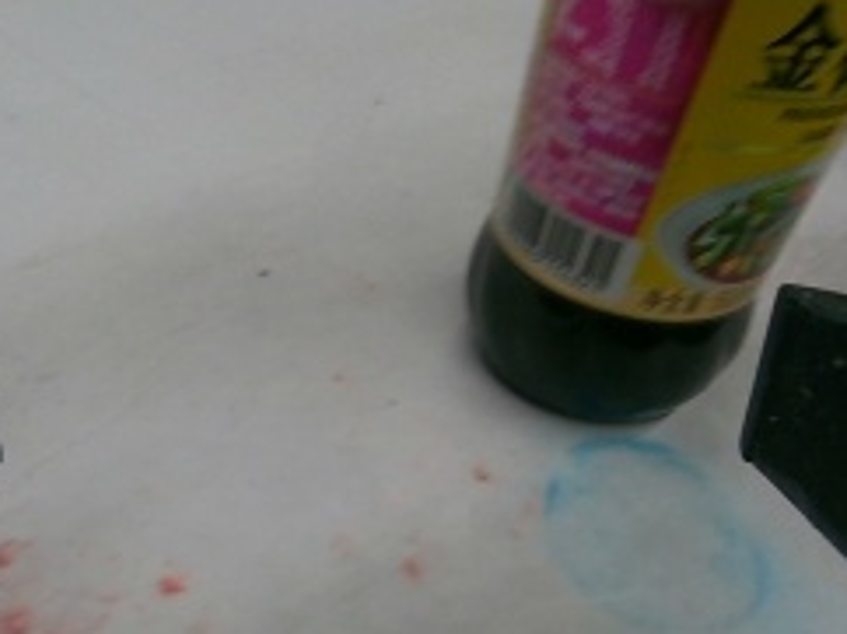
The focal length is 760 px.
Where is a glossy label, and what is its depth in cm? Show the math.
Position in the image: (715, 99)
Edge pixels: (537, 61), (835, 140)
Apparent size = √((835 - 537)² + (140 - 61)²) = 308 px
Physical size ≈ 5.3 cm
Depth = focal length · physical size / apparent size = 760 · 5.3 / 308 = 13.1 cm
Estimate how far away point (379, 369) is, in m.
0.187
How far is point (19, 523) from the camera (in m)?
0.148
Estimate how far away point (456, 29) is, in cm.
35.9
